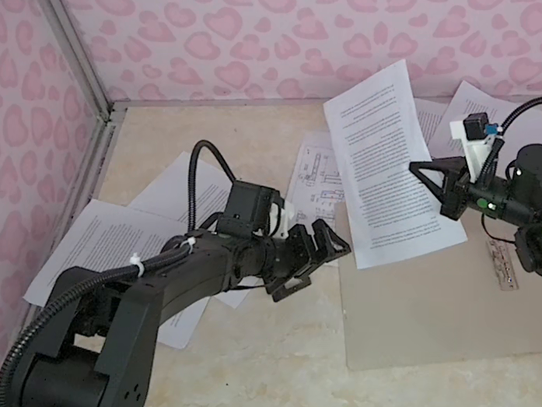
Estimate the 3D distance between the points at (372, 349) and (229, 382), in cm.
21.9
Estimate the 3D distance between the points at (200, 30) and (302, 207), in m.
0.399
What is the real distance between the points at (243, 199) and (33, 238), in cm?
50.1
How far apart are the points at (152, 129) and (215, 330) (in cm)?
46.7
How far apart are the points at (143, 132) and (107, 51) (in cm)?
17.5
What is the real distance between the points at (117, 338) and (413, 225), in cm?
51.5
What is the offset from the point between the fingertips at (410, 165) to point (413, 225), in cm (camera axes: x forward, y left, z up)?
1.6, -0.5, -9.3
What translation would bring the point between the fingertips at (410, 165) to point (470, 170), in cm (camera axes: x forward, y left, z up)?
-7.8, -7.4, -0.6
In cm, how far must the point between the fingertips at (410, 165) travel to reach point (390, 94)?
11.5
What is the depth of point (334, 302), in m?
0.948
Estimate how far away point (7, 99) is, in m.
0.954
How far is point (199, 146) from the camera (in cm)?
81.5
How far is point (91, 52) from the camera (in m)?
1.168
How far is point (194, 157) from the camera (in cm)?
79.2
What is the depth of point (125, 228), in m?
1.040
